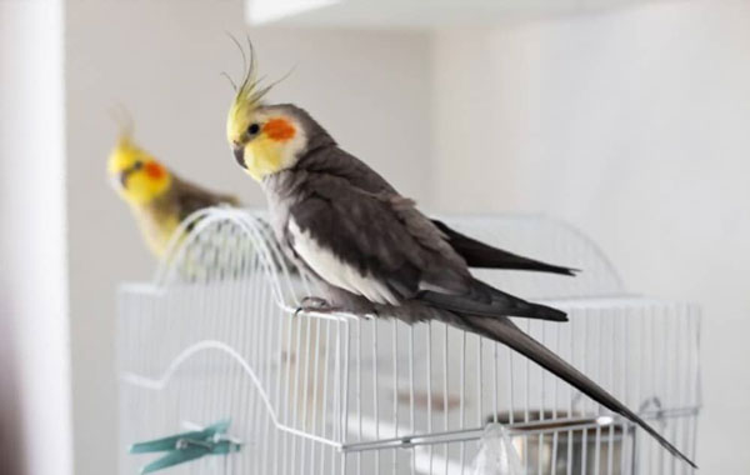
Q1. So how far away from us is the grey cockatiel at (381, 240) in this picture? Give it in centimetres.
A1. It's roughly 98.3 cm from the lens.

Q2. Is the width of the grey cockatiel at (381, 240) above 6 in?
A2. no

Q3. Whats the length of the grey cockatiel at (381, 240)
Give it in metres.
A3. Probably 0.310 m.

